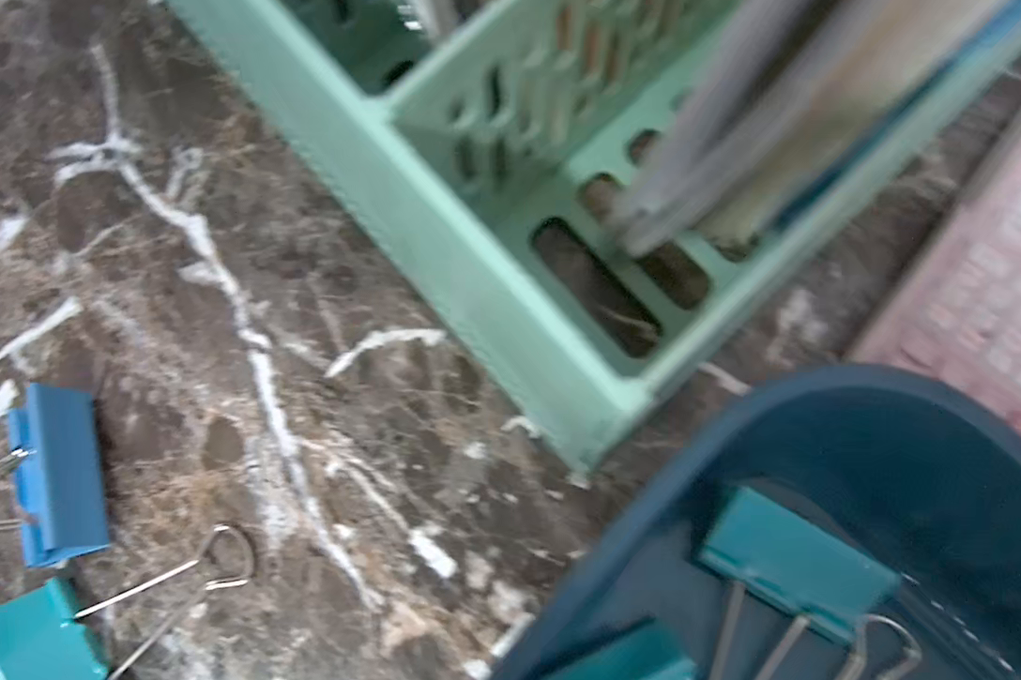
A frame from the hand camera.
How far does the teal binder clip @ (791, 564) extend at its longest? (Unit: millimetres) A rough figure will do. Approx. 52 mm.
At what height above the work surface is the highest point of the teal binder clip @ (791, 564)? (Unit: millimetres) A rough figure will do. Approx. 18 mm.
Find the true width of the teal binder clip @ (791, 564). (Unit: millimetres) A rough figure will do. Approx. 26 mm.
